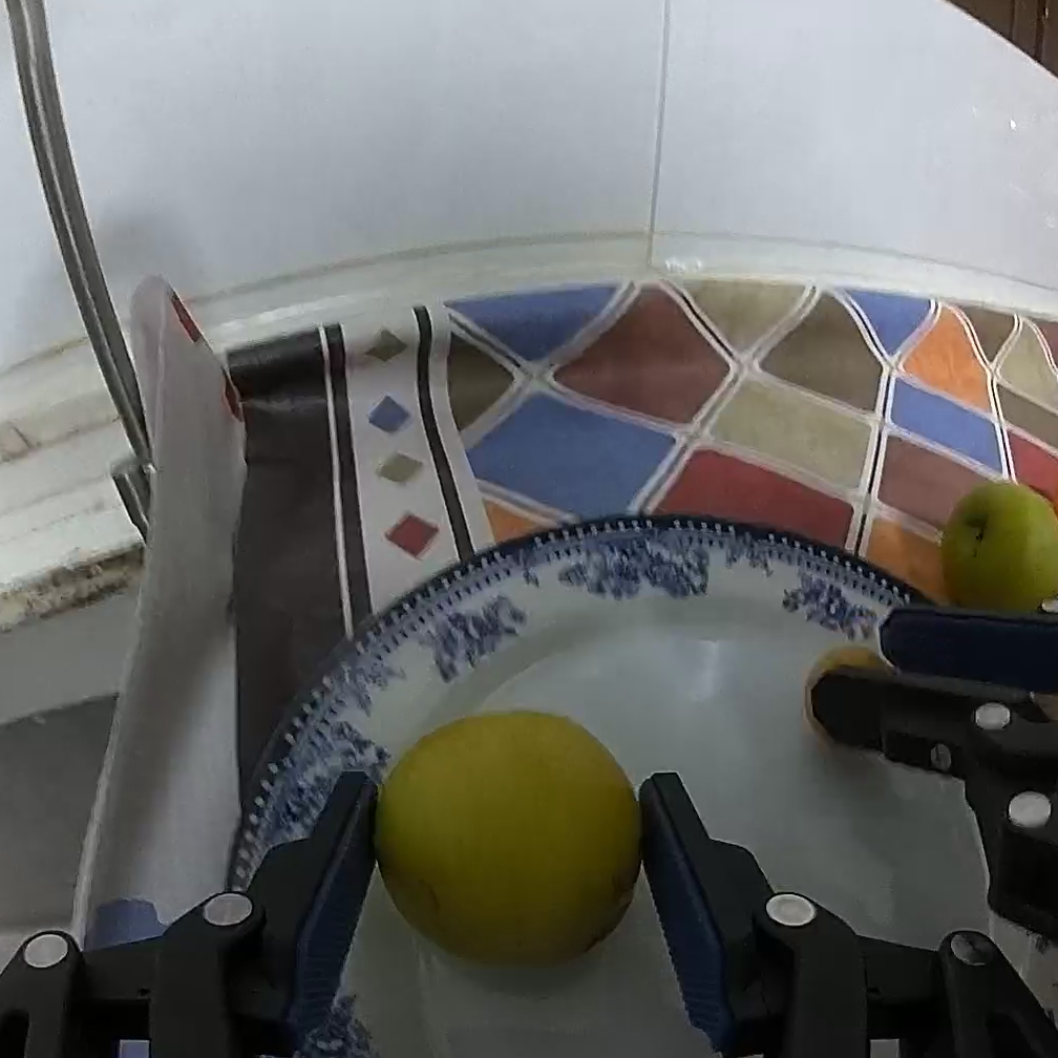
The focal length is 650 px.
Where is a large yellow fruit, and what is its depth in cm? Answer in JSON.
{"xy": [508, 836], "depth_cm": 9.5}
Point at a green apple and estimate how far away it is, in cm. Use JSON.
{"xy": [1004, 544], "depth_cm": 15.8}
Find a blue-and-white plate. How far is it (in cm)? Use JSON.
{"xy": [600, 563], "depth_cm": 18.4}
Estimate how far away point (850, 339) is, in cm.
29.1
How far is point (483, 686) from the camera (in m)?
0.16
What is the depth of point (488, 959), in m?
0.10
